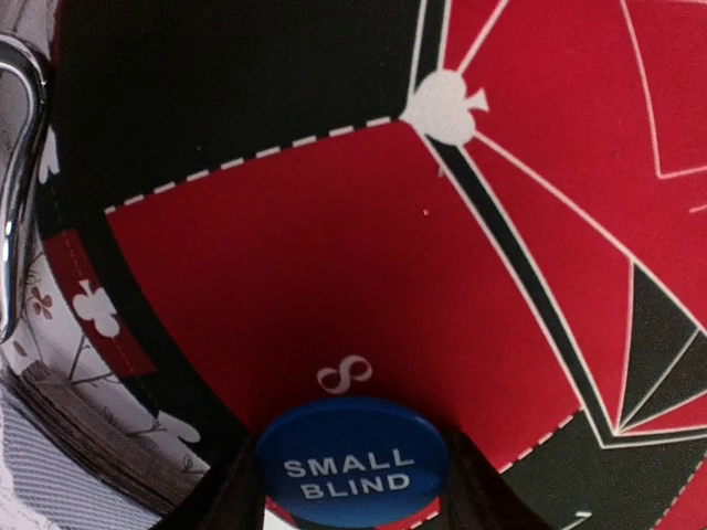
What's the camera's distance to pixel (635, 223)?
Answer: 72 mm, roughly.
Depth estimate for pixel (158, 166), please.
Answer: It's about 72 mm away.
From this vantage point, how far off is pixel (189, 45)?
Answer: Its depth is about 66 mm.
